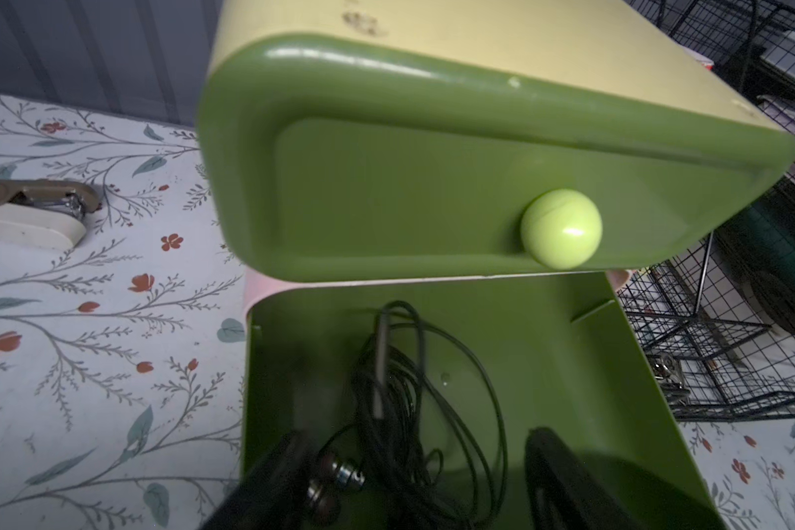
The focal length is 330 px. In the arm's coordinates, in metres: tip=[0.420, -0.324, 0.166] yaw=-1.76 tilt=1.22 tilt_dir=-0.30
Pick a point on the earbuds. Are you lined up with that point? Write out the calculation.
Earbuds: at (334, 480)
Where the gripper would land if lowered straight down: (371, 490)
Offset right in the image ≈ -0.017 m
Offset up in the image ≈ 0.002 m
Image right, in the arm's axes = (cos(yaw), sin(yaw)) = (cos(-1.76), sin(-1.76)) = (-0.188, -0.982)
Image up, in the arm's axes = (-sin(yaw), cos(yaw)) = (0.982, -0.188)
Move = offset right × image right + offset up × image up = -0.017 × (-0.188, -0.982) + 0.002 × (0.982, -0.188) = (0.005, 0.016) m
New position = tip + move = (0.420, -0.324) + (0.005, 0.016) = (0.425, -0.308) m
Length of the move = √(0.005² + 0.016²) = 0.017 m
Lined up (within 0.02 m)? 0.017 < 0.02, so yes
